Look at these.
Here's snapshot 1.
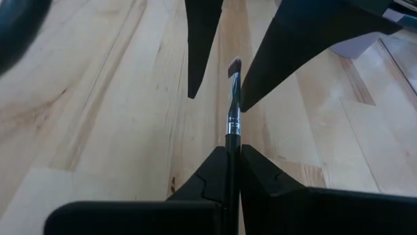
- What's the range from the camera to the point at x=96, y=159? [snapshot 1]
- Measured from the camera, the point at x=96, y=159 is 0.122 m away.
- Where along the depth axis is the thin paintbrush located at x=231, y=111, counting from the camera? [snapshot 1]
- The image puts the thin paintbrush located at x=231, y=111 at a depth of 0.122 m.
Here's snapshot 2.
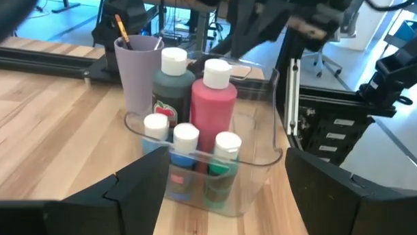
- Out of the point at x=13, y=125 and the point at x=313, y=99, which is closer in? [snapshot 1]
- The nearer to the camera, of the point at x=13, y=125 and the point at x=313, y=99, is the point at x=13, y=125.
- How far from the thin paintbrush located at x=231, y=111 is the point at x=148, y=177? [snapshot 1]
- In the real scene, the point at x=148, y=177 and the thin paintbrush located at x=231, y=111 are separated by 0.059 m, point to point.
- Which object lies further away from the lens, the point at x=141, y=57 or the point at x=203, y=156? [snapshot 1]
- Of the two, the point at x=141, y=57 and the point at x=203, y=156, the farther is the point at x=141, y=57.
